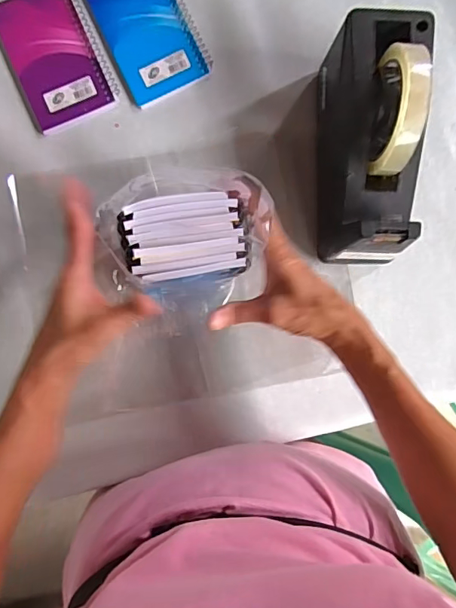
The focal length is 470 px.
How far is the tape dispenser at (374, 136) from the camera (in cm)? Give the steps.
Edges: (378, 9), (366, 264)
Real span ~ 23.2 cm
Apparent span = sqrt((378 - 366)**2 + (264 - 9)**2) = 255 px
Distance = focal length * real span / apparent span = 470 * 23.2 / 255 = 42.8 cm
